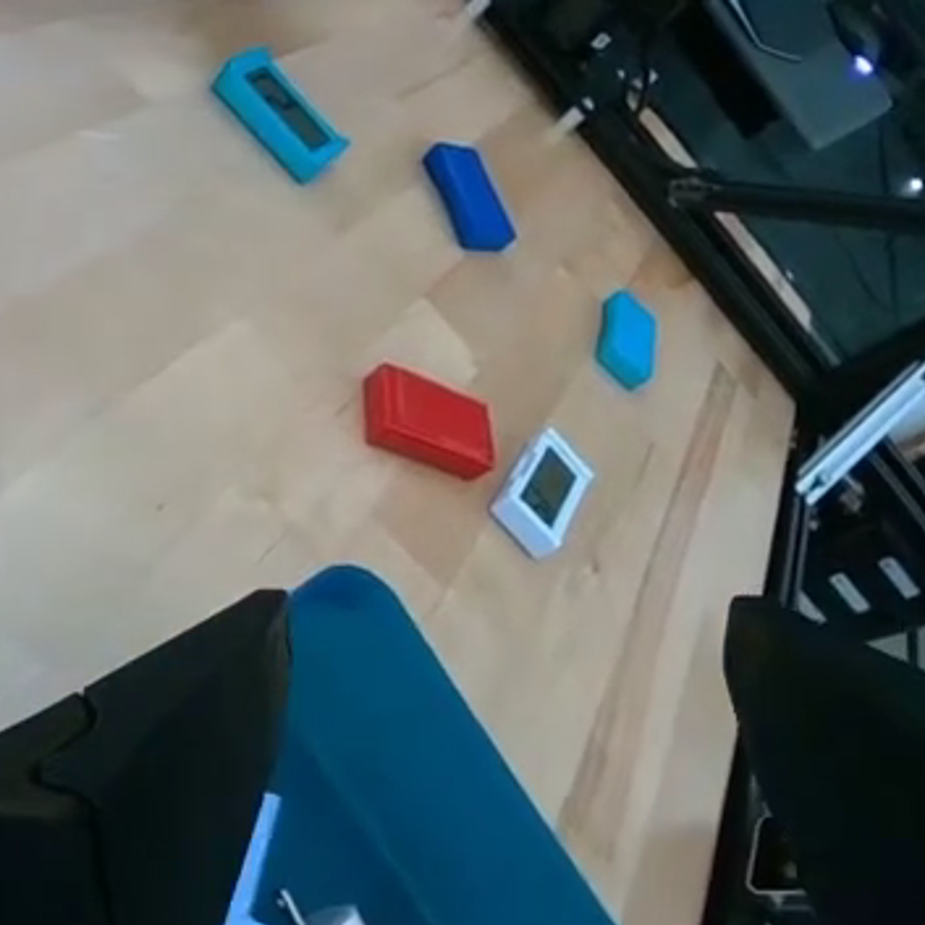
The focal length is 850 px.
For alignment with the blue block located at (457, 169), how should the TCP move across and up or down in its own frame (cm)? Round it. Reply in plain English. Move the gripper 1cm to the right and 6cm up.
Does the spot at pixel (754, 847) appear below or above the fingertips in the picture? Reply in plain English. The spot at pixel (754, 847) appears below the fingertips in the picture.
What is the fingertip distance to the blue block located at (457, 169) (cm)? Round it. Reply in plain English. It measures 42cm.
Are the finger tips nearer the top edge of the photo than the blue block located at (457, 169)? No.
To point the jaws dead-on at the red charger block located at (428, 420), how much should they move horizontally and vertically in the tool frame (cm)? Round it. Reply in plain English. Shift 1cm to the left and 5cm down.
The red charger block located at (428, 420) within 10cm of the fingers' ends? No
